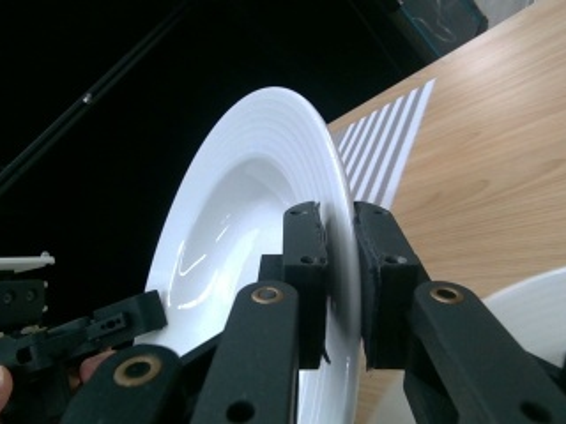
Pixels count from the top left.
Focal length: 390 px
<question>Give me the depth of the spot at (310,27).
Options: 140.5 cm | 234.1 cm</question>
<answer>140.5 cm</answer>
<question>what is distance of the spot at (427,129) to the camera
Options: 11.4 cm | 71.4 cm | 38.7 cm | 21.0 cm</question>
<answer>38.7 cm</answer>
<question>please estimate depth for the spot at (552,228)
Options: 12.1 cm | 20.9 cm</question>
<answer>20.9 cm</answer>
